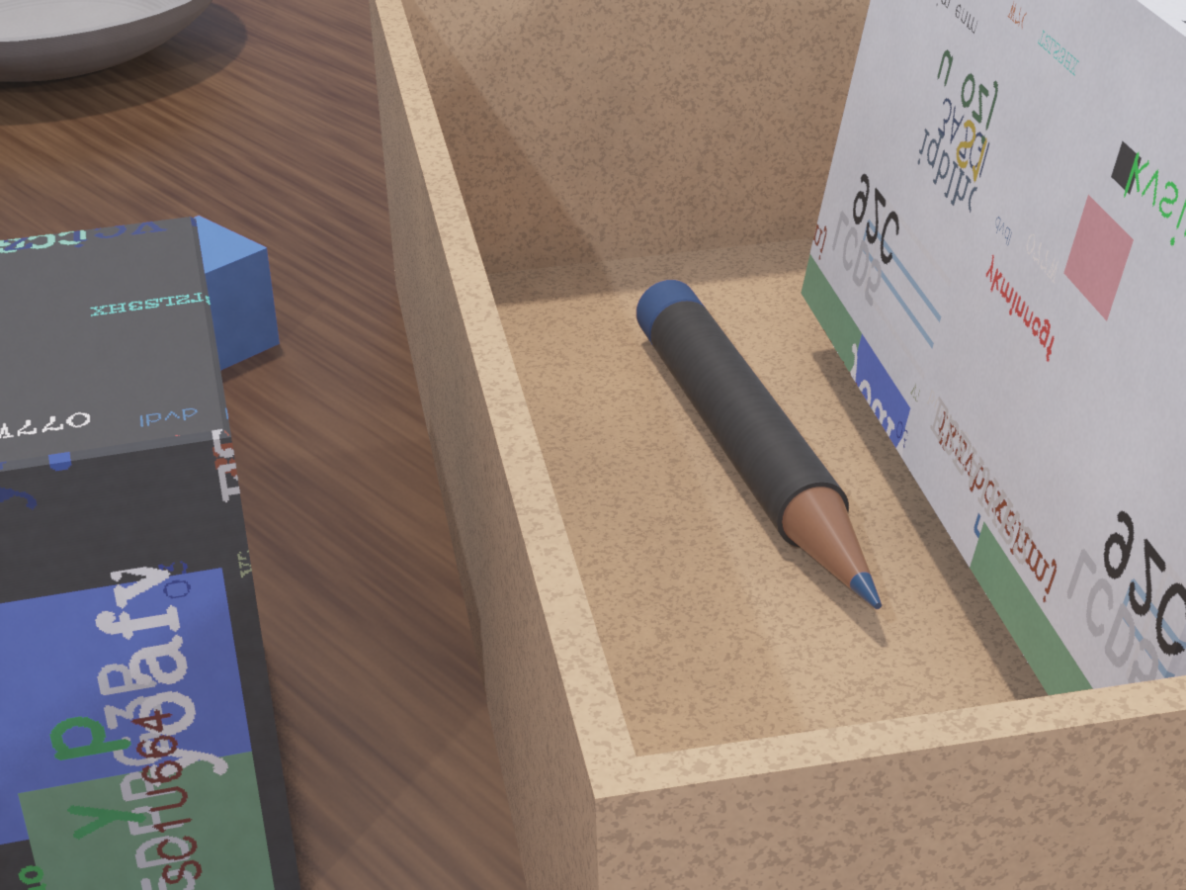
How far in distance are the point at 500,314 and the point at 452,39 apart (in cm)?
5.9

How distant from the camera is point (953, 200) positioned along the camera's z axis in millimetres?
322

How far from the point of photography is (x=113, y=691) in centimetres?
24.7

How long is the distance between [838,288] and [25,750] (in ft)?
0.61

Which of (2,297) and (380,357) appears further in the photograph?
(380,357)

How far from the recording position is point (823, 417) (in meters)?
0.38

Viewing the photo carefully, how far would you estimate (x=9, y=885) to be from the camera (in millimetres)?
259

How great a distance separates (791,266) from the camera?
1.415 feet

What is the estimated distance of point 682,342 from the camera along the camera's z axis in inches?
14.89

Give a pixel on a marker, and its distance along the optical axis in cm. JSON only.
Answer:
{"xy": [755, 433], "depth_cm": 34.6}

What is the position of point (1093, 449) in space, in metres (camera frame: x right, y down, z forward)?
(0.071, 0.001, 0.271)

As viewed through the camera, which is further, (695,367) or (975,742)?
(695,367)

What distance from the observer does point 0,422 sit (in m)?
0.23

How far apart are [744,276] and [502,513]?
0.20 metres

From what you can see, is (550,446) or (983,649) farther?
(550,446)

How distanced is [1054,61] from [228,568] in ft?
0.47

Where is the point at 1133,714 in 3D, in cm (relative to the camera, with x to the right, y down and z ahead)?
(5.3, 2.6, 18.6)

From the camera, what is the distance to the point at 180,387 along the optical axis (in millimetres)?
241
